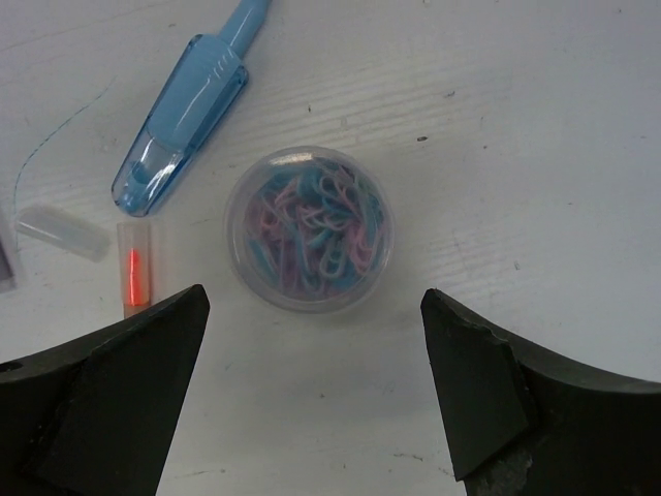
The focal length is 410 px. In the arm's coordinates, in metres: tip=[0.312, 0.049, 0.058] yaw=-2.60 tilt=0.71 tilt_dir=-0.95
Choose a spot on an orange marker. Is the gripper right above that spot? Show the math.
Orange marker: at (131, 233)
Where the gripper would land: (313, 299)
Offset right in the image ~ -0.092 m
Offset up in the image ~ 0.017 m
Image right, in the arm's axes = (cos(yaw), sin(yaw)) = (cos(-2.60), sin(-2.60)) = (-0.857, -0.516)
Image up, in the arm's axes = (-sin(yaw), cos(yaw)) = (0.516, -0.857)
Move = offset right * image right + offset up * image up = -0.092 * (-0.857, -0.516) + 0.017 * (0.516, -0.857) = (0.088, 0.033) m
Target = tip + move = (0.312, 0.049) + (0.088, 0.033) = (0.400, 0.082) m
Length of the move = sqrt(0.088**2 + 0.033**2) = 0.094 m
Lined up (within 0.02 m)? 0.094 >= 0.02, so no
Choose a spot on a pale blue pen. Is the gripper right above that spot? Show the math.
Pale blue pen: at (208, 80)
Where the gripper would land: (313, 299)
Offset right in the image ~ -0.048 m
Offset up in the image ~ 0.084 m
Image right, in the arm's axes = (cos(yaw), sin(yaw)) = (cos(-2.60), sin(-2.60)) = (-0.857, -0.516)
Image up, in the arm's axes = (-sin(yaw), cos(yaw)) = (0.516, -0.857)
Move = offset right * image right + offset up * image up = -0.048 * (-0.857, -0.516) + 0.084 * (0.516, -0.857) = (0.084, -0.047) m
Target = tip + move = (0.312, 0.049) + (0.084, -0.047) = (0.396, 0.002) m
Length of the move = sqrt(0.084**2 + (-0.047)**2) = 0.096 m
Lined up (within 0.02 m)? 0.096 >= 0.02, so no
